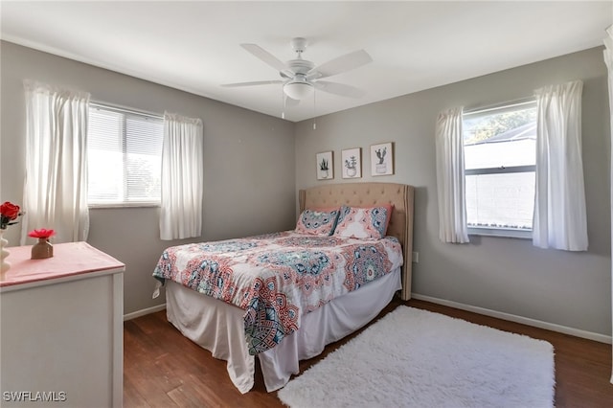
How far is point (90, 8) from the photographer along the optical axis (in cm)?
184

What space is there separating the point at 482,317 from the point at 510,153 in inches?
66.0

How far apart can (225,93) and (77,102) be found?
1.44 metres

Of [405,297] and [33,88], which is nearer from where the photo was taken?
[33,88]

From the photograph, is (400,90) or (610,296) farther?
(400,90)

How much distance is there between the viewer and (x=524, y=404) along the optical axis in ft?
5.31

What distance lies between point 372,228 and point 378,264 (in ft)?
1.71

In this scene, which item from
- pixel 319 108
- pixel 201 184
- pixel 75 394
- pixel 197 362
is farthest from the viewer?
pixel 319 108

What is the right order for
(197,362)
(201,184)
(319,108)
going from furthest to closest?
(319,108)
(201,184)
(197,362)

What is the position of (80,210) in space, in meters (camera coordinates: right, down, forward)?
(-2.00, 0.06, 2.49)

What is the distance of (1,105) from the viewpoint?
219 centimetres

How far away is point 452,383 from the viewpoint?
1804 millimetres

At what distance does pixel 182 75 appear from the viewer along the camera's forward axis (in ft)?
9.33

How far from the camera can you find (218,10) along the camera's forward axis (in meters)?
1.85

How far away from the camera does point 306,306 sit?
6.55 feet

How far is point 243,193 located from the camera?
12.8 ft

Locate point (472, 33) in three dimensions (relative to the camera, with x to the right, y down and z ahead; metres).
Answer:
(1.27, -1.31, 2.14)

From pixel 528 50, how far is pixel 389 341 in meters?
2.76

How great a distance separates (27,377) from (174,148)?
242 cm

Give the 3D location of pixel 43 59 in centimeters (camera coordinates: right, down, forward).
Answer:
(-223, -122, 238)

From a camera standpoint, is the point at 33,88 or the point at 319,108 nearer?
the point at 33,88

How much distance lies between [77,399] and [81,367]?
124 mm

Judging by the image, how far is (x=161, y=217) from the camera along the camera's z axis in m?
3.00
